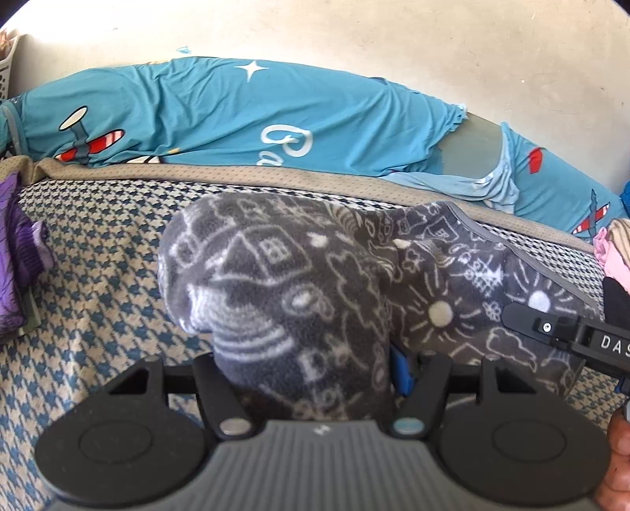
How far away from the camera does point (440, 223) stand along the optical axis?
0.215 m

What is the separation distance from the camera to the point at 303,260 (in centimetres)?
9.7

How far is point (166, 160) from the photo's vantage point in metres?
0.374

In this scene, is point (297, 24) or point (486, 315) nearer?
point (486, 315)

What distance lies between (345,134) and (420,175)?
13.7 centimetres

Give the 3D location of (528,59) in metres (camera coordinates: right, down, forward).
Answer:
(0.427, -0.440, 0.370)

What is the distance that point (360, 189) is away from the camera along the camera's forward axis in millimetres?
421

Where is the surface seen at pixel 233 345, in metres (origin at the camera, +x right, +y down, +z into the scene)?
(-0.027, 0.023, 0.086)

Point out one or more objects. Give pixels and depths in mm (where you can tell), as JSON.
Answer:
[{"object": "grey fleece garment", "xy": [300, 282], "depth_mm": 92}, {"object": "purple garment", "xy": [19, 259]}, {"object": "houndstooth bed cover", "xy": [102, 299], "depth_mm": 220}]

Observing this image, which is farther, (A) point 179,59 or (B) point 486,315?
(A) point 179,59

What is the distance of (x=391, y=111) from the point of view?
0.394 meters

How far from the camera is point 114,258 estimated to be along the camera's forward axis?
0.257 metres

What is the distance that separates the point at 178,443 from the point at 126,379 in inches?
1.52

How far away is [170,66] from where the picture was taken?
0.325 m

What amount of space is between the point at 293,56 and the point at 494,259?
0.452 metres

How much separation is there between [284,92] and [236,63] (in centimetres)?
9.4

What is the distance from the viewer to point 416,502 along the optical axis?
3.7cm

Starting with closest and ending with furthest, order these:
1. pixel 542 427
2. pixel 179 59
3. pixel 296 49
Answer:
pixel 542 427 → pixel 179 59 → pixel 296 49
